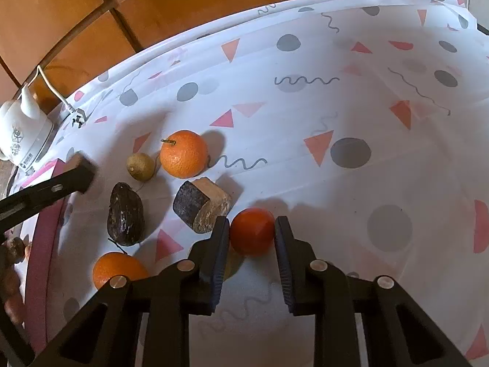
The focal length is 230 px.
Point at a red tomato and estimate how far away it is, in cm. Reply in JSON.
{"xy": [252, 226], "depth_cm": 11.9}
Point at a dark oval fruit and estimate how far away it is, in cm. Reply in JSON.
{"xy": [127, 211], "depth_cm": 14.2}
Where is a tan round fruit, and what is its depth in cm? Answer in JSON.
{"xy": [141, 167], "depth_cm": 18.5}
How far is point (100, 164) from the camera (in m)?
0.23
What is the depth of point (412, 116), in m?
0.15
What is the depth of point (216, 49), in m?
0.26
